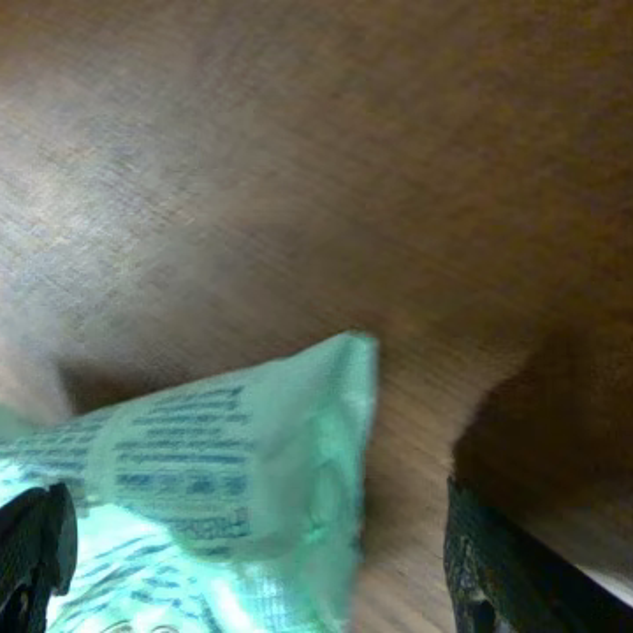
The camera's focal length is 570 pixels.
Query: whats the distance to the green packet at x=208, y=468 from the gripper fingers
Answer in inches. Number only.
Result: 0.6
